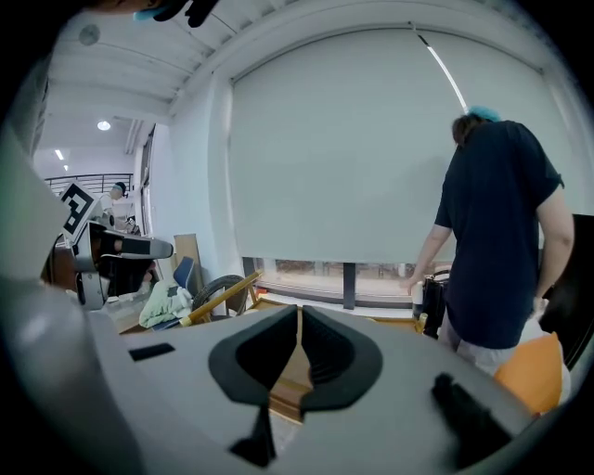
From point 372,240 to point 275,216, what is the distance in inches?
24.71

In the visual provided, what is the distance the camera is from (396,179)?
603mm

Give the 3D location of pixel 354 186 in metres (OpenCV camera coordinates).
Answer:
(0.290, -0.266, 0.701)

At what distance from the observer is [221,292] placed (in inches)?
39.86

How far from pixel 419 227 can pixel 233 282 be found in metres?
1.214

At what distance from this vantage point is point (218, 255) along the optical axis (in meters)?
1.010

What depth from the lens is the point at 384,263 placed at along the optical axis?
69.3 centimetres

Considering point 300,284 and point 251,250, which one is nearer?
point 251,250

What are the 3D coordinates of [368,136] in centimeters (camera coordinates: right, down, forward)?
(37.1, -53.7, 61.6)

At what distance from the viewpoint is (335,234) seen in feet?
2.584

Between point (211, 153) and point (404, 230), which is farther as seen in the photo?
point (211, 153)

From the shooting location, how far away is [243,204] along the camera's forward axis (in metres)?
1.046

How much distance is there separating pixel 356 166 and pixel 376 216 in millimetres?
288

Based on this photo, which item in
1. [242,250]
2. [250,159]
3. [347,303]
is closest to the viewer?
[347,303]

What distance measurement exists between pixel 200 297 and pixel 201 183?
901mm

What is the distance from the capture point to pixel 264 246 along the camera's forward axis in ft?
3.359

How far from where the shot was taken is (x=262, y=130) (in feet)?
2.868
